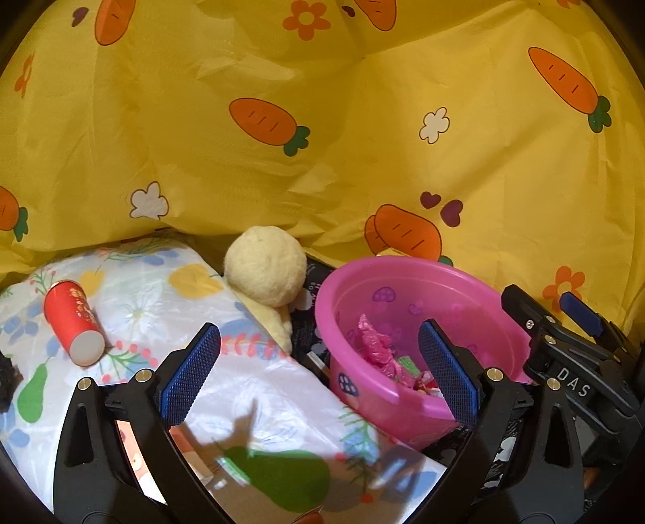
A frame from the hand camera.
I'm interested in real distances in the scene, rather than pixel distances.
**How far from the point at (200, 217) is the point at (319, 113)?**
around 0.301 meters

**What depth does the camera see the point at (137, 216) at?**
around 0.285 meters

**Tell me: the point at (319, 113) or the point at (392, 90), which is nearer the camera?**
the point at (392, 90)

